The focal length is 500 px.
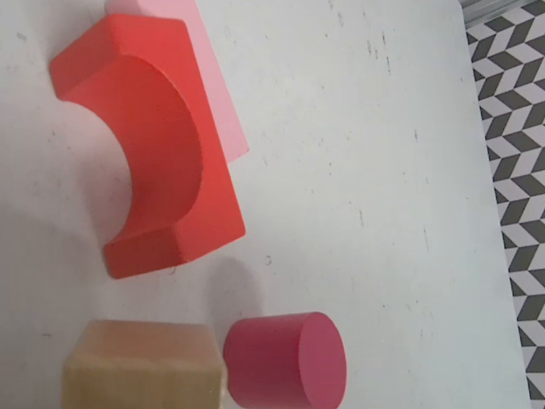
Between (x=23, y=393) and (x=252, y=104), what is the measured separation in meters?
0.151

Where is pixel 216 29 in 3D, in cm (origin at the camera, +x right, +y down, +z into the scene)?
(-2.4, -7.0, 21.0)

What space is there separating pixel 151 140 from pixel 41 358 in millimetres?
65

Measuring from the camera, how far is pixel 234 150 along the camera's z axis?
178 millimetres

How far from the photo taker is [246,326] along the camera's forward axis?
0.560 ft

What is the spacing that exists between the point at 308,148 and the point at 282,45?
0.051 meters

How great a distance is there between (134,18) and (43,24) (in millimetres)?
30

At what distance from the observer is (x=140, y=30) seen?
127mm

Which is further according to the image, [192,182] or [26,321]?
[192,182]

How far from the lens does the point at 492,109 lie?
2.228 feet

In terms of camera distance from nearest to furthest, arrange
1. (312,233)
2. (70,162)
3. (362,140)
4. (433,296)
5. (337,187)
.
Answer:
(70,162) < (312,233) < (337,187) < (362,140) < (433,296)

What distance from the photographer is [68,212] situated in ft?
0.416

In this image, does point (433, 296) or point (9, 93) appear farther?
point (433, 296)

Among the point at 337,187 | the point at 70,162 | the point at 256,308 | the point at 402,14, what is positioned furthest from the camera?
the point at 402,14

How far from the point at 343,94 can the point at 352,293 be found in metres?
0.113

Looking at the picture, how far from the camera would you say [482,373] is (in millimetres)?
400

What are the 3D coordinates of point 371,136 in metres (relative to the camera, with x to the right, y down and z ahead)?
(0.059, -0.040, 0.327)

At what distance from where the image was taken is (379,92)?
1.165ft

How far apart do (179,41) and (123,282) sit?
0.221 feet

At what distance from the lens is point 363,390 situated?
24.1 centimetres

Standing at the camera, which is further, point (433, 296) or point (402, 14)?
point (402, 14)

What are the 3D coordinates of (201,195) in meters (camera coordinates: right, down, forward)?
(-0.020, -0.002, 0.134)

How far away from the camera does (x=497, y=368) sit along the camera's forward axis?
0.433m
